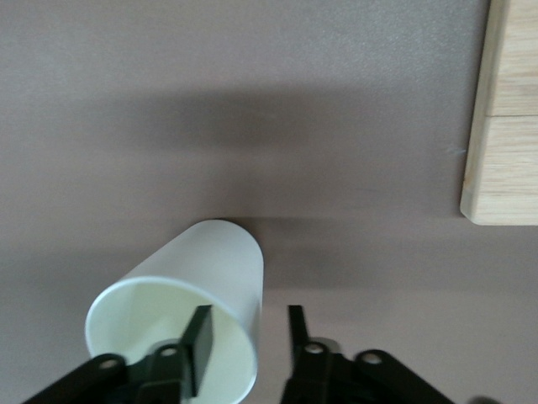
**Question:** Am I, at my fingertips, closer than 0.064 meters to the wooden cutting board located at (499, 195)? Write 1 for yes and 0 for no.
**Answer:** 0

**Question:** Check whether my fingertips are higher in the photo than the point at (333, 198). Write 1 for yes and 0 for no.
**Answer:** 0.

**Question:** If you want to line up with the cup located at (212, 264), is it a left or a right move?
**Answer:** Hmm, left.

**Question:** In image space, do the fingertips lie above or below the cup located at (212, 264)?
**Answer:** The fingertips appear below the cup located at (212, 264) in the photo.

